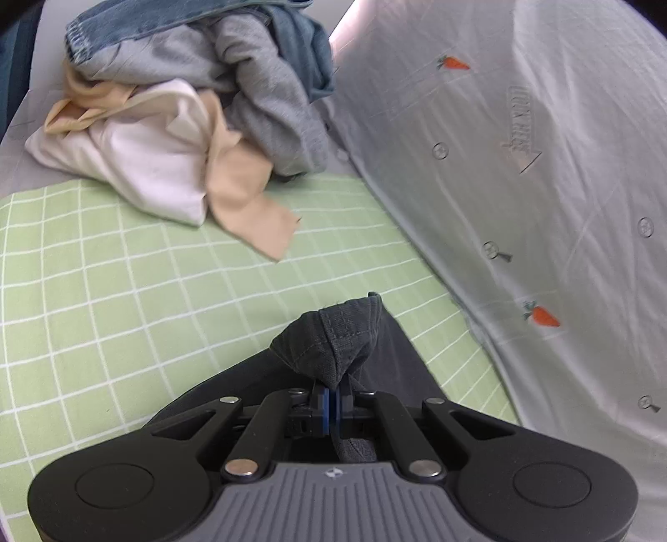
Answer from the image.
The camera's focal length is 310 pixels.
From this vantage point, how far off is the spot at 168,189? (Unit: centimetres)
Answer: 28.1 cm, roughly.
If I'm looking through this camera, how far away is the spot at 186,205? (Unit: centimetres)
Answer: I'd say 29.4 cm.
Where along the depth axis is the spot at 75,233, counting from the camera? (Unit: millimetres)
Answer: 229 mm.
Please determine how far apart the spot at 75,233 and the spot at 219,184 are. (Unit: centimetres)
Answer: Best guess: 16.9 cm.
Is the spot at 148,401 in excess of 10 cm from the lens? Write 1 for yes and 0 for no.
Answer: 1
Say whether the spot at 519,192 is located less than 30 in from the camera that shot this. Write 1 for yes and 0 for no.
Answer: 1
